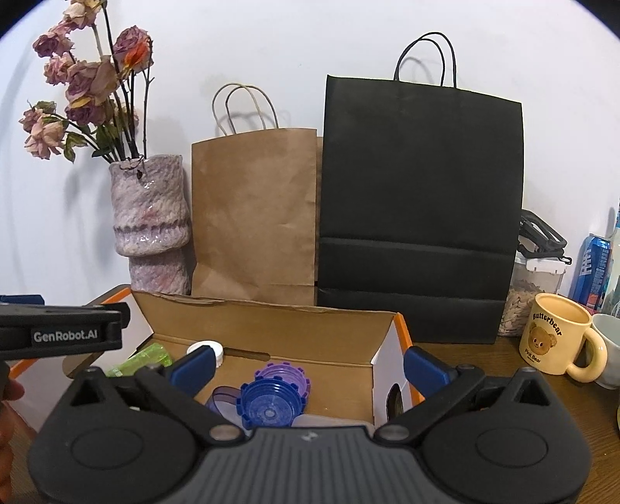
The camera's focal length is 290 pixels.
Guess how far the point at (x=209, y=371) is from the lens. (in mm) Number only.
115
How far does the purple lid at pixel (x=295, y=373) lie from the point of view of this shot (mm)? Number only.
253
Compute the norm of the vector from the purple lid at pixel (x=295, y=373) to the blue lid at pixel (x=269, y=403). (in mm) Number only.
49
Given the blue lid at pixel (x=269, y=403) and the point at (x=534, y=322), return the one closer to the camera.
blue lid at pixel (x=269, y=403)
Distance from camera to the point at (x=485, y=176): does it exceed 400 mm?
No
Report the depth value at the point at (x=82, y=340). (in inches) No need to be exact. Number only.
4
